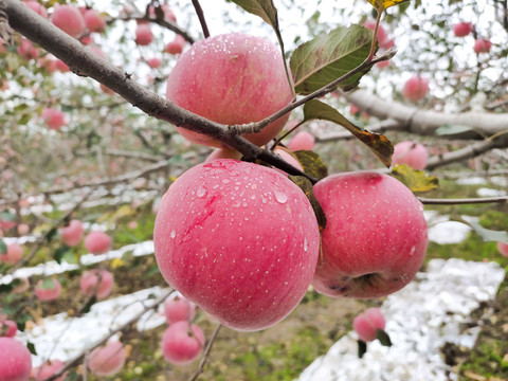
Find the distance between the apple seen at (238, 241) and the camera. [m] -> 0.204
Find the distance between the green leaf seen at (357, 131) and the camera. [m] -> 0.237
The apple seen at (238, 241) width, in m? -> 0.084
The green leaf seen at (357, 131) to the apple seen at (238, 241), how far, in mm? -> 91
